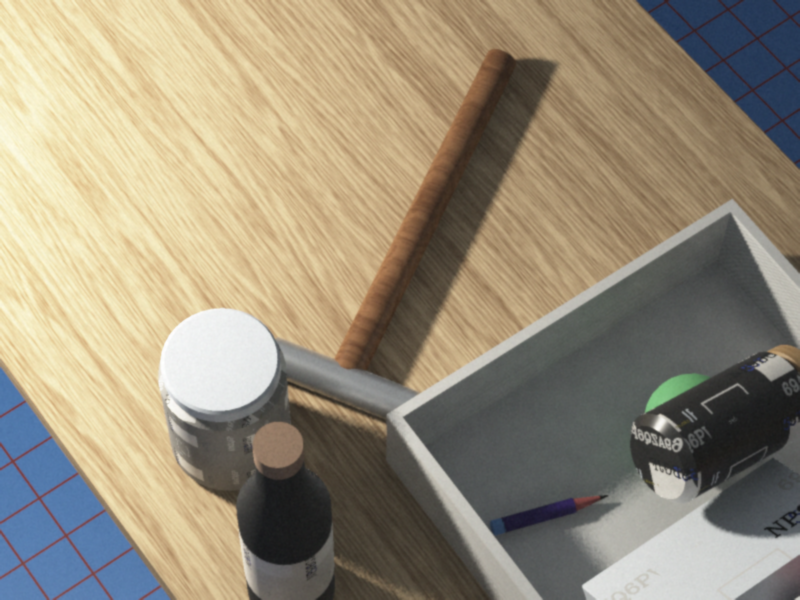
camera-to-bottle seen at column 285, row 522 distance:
134 cm
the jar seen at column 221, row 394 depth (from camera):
143 cm
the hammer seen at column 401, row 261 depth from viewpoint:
159 cm
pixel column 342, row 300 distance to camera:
160 cm
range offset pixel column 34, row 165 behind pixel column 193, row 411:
23 cm
